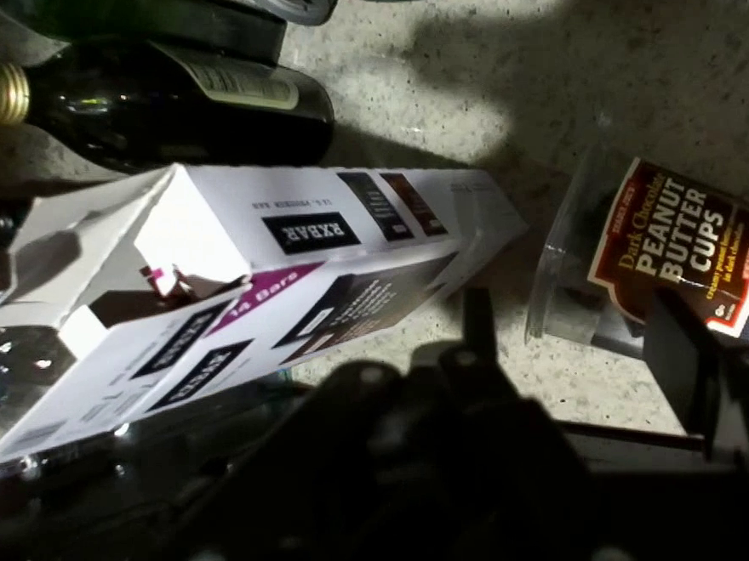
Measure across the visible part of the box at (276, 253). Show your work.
True size ≈ 28.8 cm
Edge pixels: (39, 325), (498, 187)
Apparent size = √((498 − 39)² + (325 − 187)²) = 479 px
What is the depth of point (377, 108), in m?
0.516
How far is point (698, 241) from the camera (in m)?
0.313
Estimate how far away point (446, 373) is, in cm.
12.1
